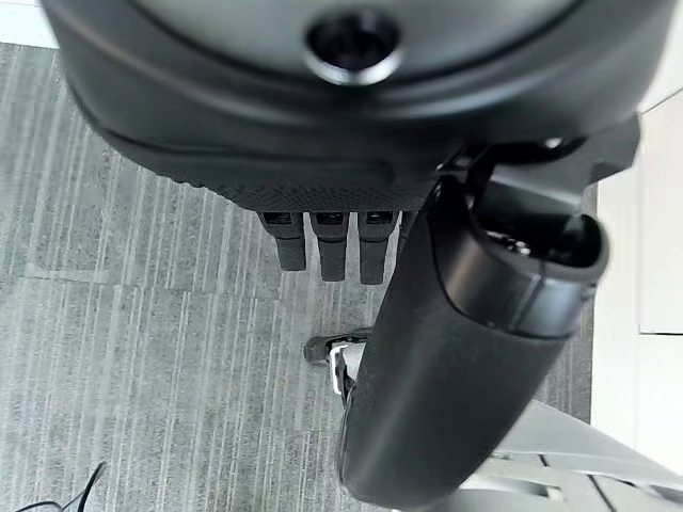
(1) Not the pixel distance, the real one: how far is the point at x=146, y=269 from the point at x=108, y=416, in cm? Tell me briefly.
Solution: It's about 24.1 centimeters.
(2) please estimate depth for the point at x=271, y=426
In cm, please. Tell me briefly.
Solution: It's about 54.1 centimeters away.
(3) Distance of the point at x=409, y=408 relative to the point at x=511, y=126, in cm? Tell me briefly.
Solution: It's about 6.0 centimeters.
